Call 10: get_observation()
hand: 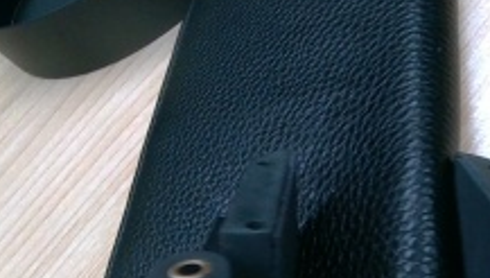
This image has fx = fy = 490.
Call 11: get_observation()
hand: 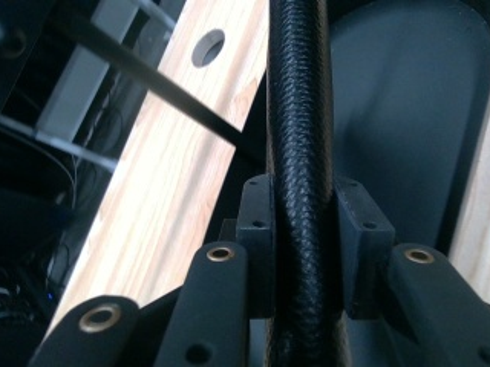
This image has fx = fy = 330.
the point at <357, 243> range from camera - 7.6 cm
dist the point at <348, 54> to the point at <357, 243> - 22.2 cm
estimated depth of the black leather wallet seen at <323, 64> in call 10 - 12.7 cm
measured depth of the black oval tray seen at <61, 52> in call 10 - 22.1 cm
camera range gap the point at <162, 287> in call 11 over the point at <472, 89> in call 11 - 10.7 cm
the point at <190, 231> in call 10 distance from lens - 11.7 cm
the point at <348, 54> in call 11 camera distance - 25.7 cm
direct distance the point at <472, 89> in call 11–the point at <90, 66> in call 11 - 148.2 cm
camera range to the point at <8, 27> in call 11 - 12.5 cm
